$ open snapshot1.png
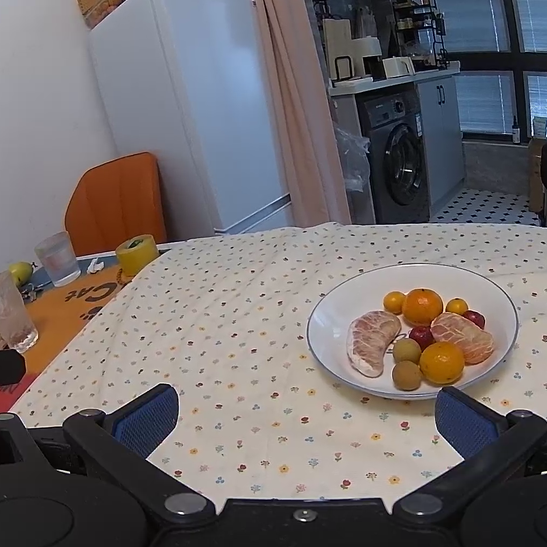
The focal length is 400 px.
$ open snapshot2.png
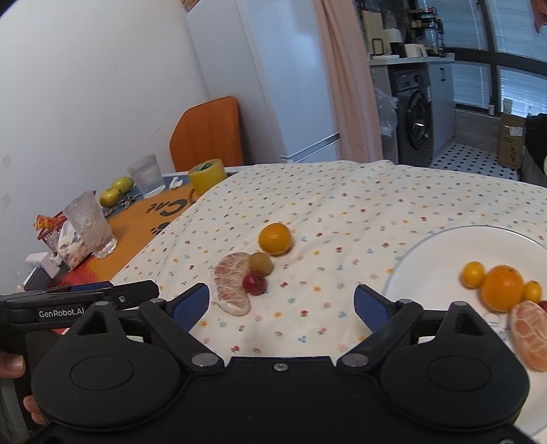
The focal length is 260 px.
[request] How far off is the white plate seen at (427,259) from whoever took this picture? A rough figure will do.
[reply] 0.20 meters
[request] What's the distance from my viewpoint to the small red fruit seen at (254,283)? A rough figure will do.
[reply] 0.25 meters
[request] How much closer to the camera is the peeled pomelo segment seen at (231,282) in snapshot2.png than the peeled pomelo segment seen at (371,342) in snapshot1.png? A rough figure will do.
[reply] 0.12 meters
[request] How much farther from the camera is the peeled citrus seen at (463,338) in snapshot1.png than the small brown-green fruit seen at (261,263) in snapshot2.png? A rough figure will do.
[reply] 0.07 meters
